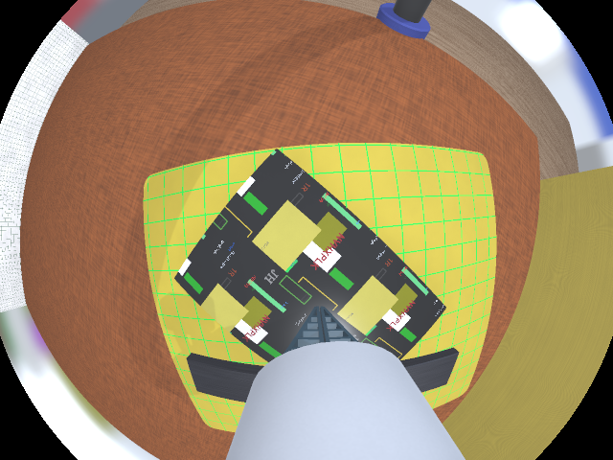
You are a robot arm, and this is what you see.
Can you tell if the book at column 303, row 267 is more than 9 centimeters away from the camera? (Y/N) Y.
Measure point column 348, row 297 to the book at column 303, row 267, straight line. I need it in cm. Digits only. 5
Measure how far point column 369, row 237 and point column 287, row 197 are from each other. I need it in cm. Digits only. 7
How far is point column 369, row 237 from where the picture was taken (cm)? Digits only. 16
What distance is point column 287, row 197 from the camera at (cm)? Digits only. 16
